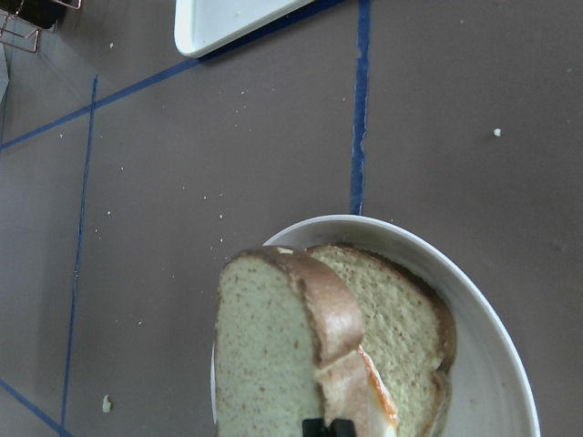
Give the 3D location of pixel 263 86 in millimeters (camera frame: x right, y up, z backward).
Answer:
(-22, 101, -324)

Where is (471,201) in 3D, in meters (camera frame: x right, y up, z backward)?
(0.091, 0.008, -0.214)

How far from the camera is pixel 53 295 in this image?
55.8 centimetres

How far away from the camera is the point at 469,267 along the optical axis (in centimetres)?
21.1

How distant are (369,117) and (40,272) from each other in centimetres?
54.7

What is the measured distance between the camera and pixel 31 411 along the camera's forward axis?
56.8cm

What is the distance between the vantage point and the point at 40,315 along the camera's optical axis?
0.581 meters

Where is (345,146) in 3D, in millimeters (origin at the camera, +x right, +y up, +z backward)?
(34, 45, -268)

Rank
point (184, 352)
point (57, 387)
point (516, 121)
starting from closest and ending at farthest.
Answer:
point (516, 121) → point (184, 352) → point (57, 387)

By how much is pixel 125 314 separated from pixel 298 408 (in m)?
0.332

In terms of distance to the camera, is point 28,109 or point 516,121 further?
point 28,109

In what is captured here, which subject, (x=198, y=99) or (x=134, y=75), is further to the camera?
(x=134, y=75)

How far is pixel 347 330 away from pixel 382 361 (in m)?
0.075

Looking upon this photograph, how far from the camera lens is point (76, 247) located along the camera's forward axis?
52.5 centimetres

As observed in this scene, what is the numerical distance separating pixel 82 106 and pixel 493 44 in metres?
0.512

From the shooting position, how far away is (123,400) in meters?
0.415

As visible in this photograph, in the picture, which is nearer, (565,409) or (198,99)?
(565,409)

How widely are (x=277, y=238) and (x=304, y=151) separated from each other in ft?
0.225

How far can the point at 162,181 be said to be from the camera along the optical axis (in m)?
0.407

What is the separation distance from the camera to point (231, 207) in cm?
33.6

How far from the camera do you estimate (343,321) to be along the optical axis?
14.6 cm

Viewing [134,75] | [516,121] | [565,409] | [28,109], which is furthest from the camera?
[28,109]

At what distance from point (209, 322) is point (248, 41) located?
23.0 cm
